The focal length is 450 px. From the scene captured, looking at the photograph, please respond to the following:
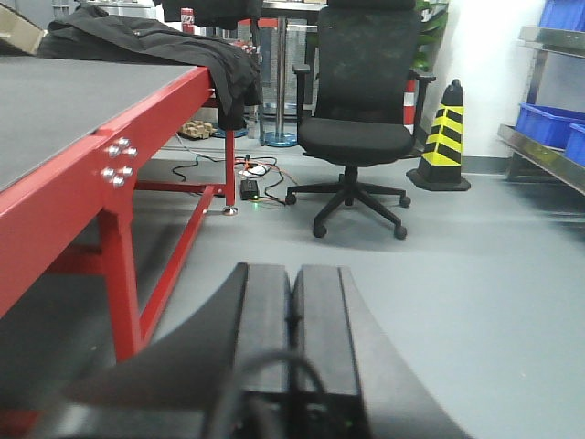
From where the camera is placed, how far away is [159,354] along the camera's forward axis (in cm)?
7.9

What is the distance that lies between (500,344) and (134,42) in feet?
4.698

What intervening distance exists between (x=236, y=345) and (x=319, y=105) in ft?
7.738

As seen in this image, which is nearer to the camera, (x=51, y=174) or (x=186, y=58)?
(x=51, y=174)

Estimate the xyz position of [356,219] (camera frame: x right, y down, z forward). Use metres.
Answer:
(0.379, 0.100, 2.282)

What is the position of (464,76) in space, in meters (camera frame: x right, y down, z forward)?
(1.184, -0.792, 2.929)

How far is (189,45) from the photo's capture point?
129.5 centimetres

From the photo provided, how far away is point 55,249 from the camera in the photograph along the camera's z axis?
1.834 ft

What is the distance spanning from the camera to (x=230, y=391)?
72 mm

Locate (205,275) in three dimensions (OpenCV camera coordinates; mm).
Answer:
(-290, 293, 1736)

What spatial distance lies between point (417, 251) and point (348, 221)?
38.7 centimetres

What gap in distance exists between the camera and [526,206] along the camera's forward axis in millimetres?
2549

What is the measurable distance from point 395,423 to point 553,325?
1809 millimetres

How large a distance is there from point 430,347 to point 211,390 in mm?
1528

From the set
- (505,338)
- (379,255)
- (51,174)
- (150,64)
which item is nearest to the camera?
(51,174)

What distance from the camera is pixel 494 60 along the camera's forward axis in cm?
286.1

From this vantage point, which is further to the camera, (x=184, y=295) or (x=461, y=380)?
(x=184, y=295)

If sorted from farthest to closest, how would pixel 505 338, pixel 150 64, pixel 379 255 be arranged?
pixel 379 255
pixel 505 338
pixel 150 64

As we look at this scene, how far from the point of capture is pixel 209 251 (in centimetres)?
191.1

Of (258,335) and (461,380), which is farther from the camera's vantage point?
(461,380)

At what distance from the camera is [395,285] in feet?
5.740

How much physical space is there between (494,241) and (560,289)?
0.397 metres

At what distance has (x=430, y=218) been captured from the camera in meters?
2.353
